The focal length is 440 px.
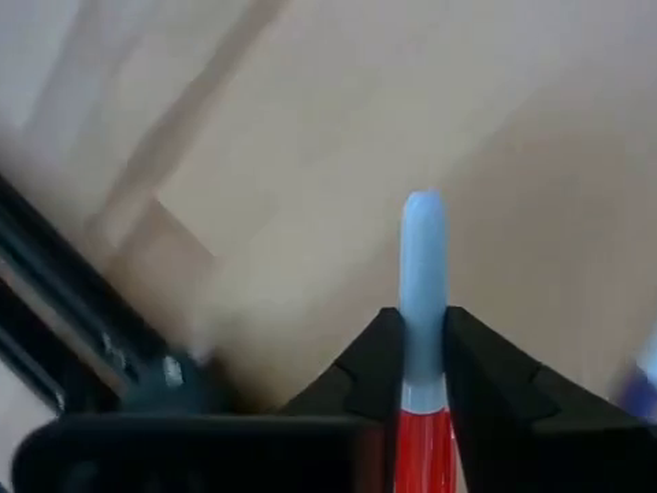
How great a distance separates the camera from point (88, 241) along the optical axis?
23.9 centimetres

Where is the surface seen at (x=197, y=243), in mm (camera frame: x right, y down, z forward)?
(-62, -2, 219)

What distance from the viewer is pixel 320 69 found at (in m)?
0.18

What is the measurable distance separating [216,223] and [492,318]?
0.13 m

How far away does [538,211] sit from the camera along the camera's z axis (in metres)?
0.17

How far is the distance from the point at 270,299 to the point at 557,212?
132 millimetres

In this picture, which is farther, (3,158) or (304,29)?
(3,158)

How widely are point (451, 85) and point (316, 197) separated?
7.2cm

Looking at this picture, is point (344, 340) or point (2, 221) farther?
point (2, 221)

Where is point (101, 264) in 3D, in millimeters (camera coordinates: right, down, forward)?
(-117, 10, 240)

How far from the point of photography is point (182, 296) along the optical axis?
0.23 meters

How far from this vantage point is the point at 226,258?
216 millimetres

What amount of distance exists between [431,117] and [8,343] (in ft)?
0.84

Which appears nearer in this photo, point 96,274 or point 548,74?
point 548,74

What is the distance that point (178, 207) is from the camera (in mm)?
218

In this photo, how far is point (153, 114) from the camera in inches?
8.27

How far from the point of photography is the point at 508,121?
0.16 m
